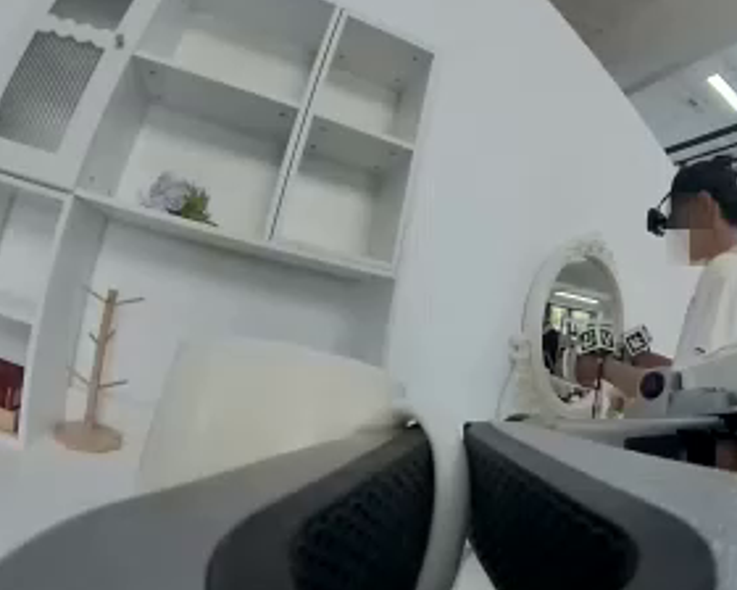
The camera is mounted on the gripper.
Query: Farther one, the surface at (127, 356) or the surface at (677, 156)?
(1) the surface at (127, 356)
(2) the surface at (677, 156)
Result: 2
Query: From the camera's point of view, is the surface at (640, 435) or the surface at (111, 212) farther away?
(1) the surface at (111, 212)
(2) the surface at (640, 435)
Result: 1
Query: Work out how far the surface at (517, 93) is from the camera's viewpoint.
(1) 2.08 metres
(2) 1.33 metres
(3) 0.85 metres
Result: 2
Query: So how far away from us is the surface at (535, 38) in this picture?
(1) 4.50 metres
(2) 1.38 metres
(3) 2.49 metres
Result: 2
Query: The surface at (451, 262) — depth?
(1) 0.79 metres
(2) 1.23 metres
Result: 2
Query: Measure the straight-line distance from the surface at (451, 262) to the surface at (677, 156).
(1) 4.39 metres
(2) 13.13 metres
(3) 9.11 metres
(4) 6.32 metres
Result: 1
